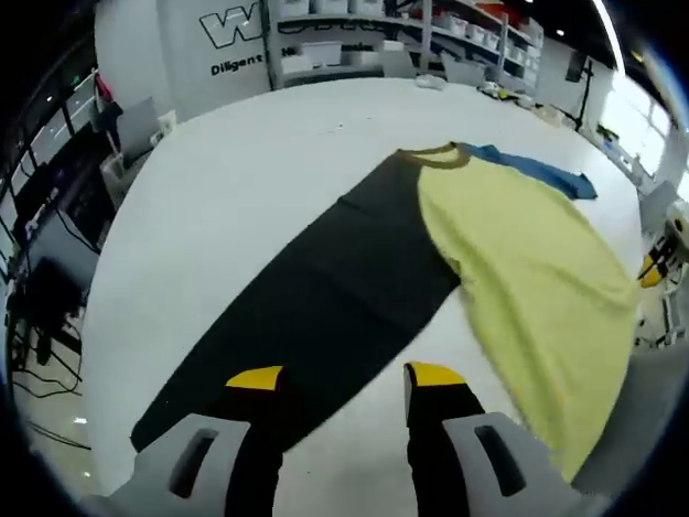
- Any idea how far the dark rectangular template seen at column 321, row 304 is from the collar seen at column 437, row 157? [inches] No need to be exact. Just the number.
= 11
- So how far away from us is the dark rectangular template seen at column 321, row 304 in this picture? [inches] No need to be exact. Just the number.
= 7
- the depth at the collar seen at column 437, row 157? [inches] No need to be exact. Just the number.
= 12
